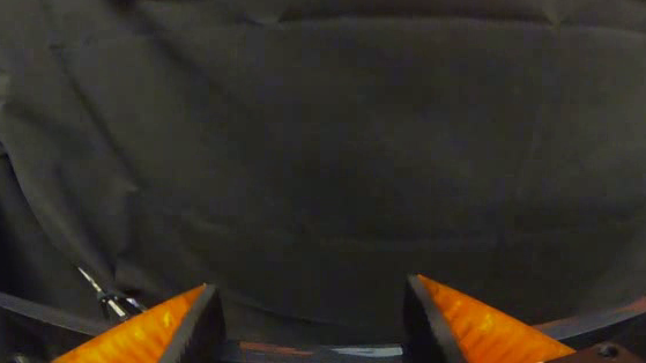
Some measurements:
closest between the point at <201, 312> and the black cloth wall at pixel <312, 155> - The point at <201, 312>.
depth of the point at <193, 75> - 41.7 cm.
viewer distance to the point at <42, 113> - 45.1 cm.
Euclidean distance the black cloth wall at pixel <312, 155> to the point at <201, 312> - 36.0 cm.
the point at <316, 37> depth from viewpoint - 36.7 cm.
